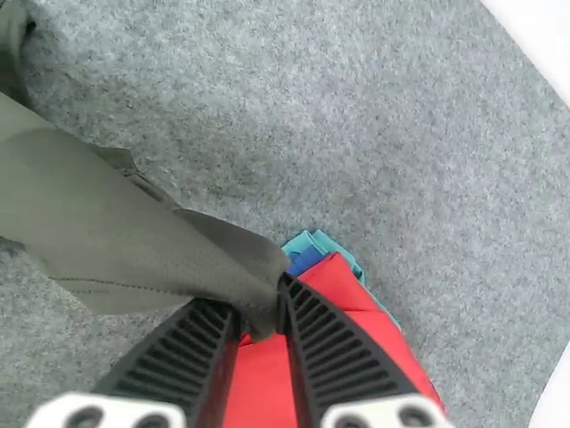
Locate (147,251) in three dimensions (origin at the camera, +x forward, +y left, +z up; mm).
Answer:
(108, 39, -10)

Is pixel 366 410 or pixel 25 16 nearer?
pixel 366 410

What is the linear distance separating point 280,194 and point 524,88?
26.2cm

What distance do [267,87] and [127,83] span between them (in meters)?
0.09

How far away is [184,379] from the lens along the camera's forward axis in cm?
8.7

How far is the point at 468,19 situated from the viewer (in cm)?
34.7

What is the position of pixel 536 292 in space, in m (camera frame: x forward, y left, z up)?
(0.416, -0.250, -0.080)

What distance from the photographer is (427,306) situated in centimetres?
36.6

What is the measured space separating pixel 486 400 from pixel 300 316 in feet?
1.26

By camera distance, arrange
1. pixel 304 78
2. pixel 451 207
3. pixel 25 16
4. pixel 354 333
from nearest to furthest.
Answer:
pixel 354 333 → pixel 25 16 → pixel 304 78 → pixel 451 207

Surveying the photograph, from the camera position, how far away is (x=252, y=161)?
29.0 cm

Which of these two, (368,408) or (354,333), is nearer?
(368,408)

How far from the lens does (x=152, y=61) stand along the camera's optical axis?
0.26 metres

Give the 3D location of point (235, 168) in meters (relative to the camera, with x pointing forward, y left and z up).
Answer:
(0.286, 0.042, 0.032)

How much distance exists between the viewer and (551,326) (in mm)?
431

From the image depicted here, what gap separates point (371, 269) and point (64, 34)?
273 mm

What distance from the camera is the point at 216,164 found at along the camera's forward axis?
28.1 centimetres

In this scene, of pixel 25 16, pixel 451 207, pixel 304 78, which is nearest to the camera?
pixel 25 16

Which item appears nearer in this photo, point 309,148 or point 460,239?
point 309,148

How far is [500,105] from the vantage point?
37.1 cm

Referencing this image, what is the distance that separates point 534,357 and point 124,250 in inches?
18.16

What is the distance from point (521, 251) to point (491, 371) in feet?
0.41

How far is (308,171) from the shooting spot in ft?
1.01
